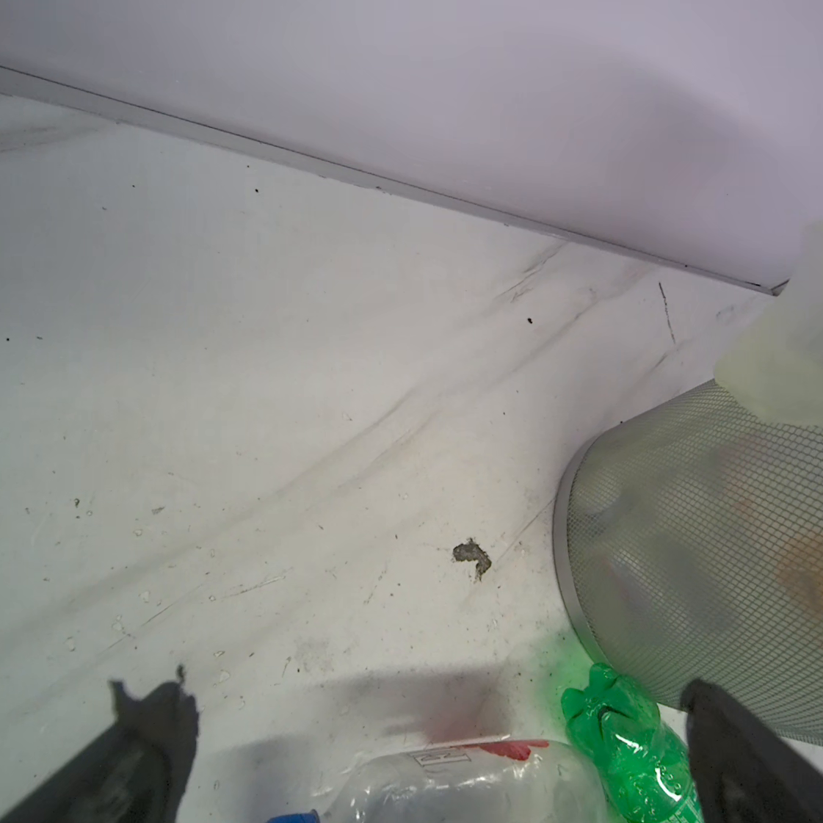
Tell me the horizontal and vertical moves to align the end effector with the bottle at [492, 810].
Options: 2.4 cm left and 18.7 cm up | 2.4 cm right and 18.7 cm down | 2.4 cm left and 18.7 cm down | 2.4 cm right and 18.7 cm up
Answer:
2.4 cm right and 18.7 cm down
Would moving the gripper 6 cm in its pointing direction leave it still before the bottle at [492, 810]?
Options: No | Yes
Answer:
Yes
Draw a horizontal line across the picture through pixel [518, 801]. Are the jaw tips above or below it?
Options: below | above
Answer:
above
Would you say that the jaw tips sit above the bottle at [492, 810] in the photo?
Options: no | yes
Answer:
yes
